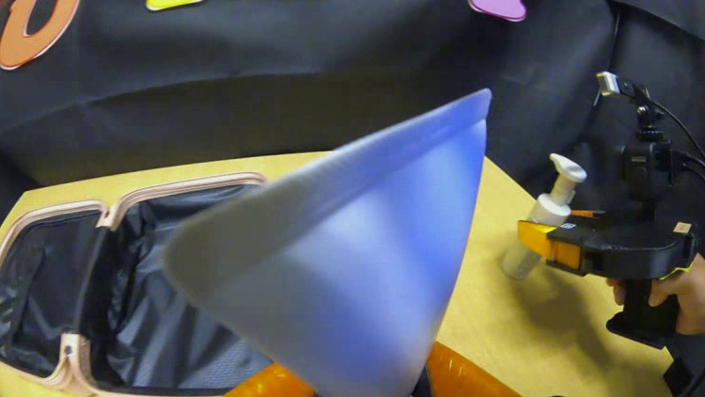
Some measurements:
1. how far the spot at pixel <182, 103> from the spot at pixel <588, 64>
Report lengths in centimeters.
Best guess: 101.2 cm.
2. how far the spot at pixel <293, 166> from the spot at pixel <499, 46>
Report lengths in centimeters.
Best guess: 52.2 cm.
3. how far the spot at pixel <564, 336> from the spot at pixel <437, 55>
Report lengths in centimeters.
Best guess: 57.7 cm.
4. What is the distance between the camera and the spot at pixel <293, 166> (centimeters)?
It's 54.6 cm away.
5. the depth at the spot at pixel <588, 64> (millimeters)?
About 573 mm.
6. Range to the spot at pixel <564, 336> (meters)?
Close to 0.266 m.
